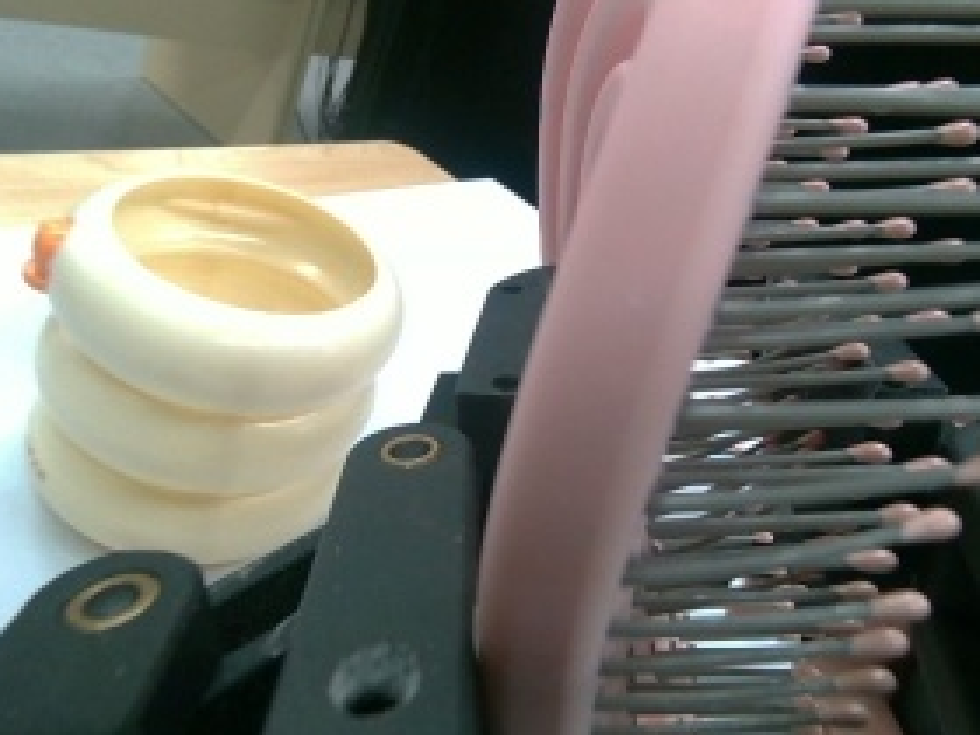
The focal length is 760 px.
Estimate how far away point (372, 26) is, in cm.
143.4
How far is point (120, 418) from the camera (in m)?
0.210
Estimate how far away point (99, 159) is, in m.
0.452
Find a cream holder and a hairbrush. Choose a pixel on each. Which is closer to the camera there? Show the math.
Cream holder: pixel (218, 341), depth ≈ 20.0 cm
Hairbrush: pixel (740, 190), depth ≈ 4.9 cm
Depths: 4.9 < 20.0
Answer: hairbrush
